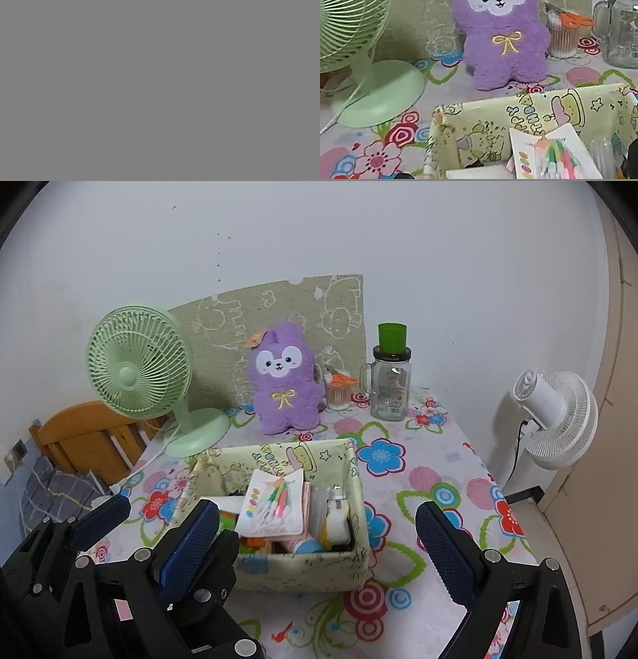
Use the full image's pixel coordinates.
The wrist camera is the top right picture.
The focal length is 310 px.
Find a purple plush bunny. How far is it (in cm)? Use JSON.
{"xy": [501, 24], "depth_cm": 45.0}
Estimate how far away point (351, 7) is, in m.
0.30
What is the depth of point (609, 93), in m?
0.31
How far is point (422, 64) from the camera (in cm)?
56.6
